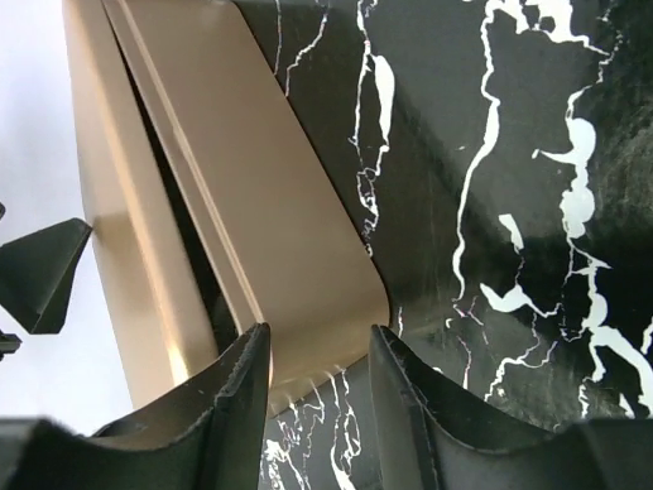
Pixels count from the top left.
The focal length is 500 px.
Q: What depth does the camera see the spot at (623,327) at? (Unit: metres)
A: approximately 0.117 metres
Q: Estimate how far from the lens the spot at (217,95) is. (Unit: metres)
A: approximately 0.199 metres
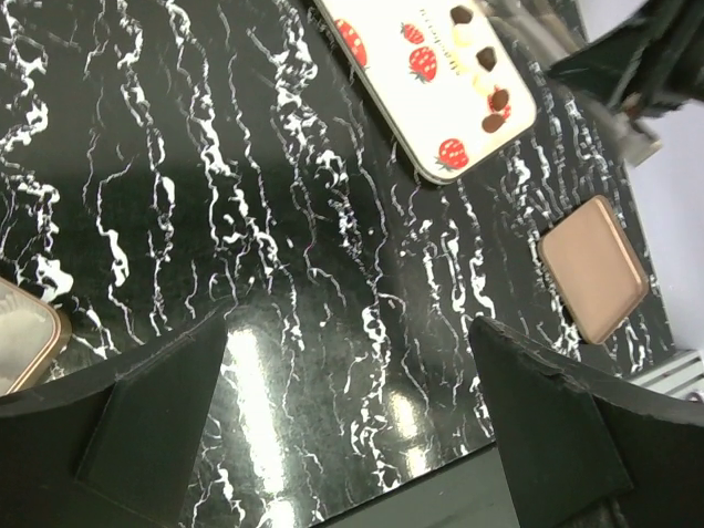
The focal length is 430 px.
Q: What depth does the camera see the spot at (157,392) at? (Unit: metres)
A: approximately 0.098 metres
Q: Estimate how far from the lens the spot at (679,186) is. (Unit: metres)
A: approximately 0.732 metres
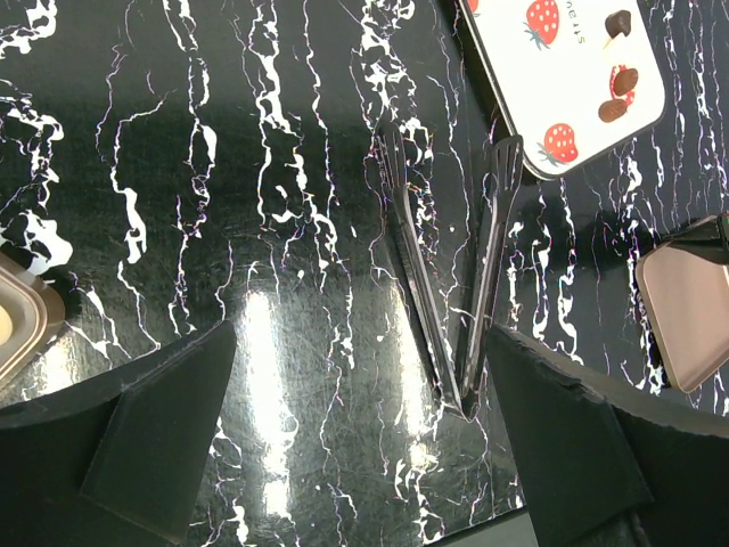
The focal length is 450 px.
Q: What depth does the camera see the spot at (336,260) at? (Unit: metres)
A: approximately 0.375 metres
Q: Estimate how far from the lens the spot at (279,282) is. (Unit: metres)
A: approximately 0.354 metres
